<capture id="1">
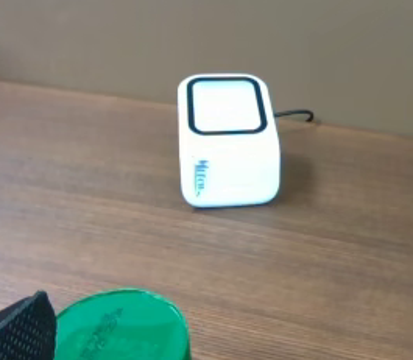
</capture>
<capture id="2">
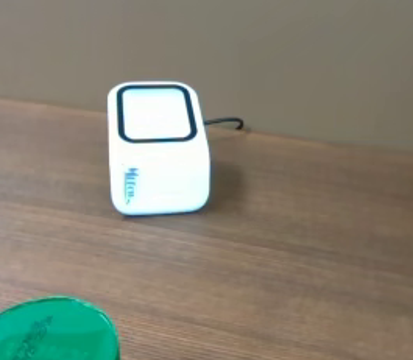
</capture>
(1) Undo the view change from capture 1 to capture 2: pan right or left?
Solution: left
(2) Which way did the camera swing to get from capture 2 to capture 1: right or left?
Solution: left
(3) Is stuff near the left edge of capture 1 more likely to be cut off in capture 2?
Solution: yes
